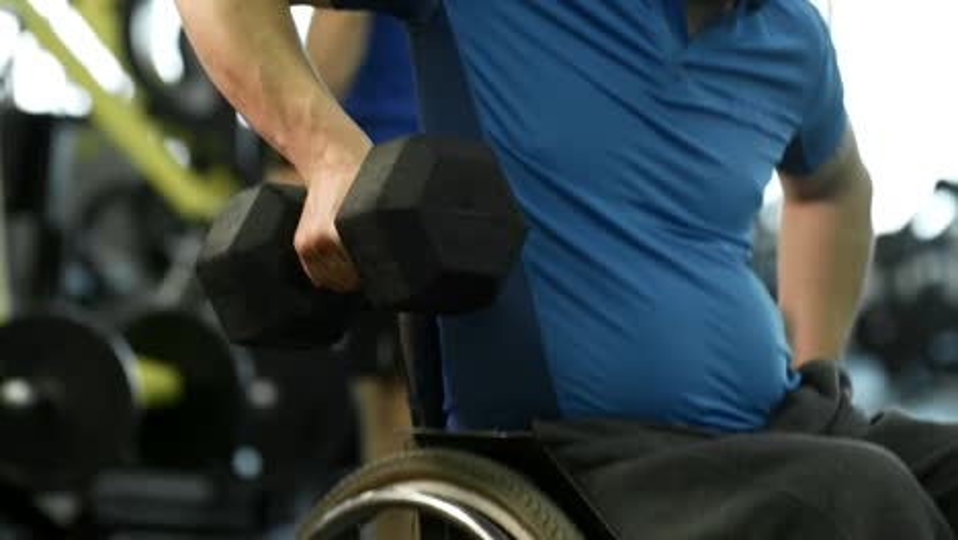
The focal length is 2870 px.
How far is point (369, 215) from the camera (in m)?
2.512
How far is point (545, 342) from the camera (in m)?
2.745
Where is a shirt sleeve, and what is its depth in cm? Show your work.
Position in the image: (819, 113)
Edge pixels: (807, 174), (819, 17)
Size in pixels = sqrt((819 - 807)**2 + (174 - 17)**2) = 157 px
Actual size ~ 16.9 cm
Depth = focal length * actual size / size in pixels = 2870 * 16.9 / 157 = 308.9 cm
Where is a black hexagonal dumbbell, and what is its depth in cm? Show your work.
Position in the image: (381, 230)
Edge pixels: (205, 291), (516, 205)
Size in pixels = sqrt((516 - 205)**2 + (291 - 205)**2) = 323 px
Actual size ~ 28.6 cm
Depth = focal length * actual size / size in pixels = 2870 * 28.6 / 323 = 254.1 cm
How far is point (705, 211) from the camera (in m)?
2.830
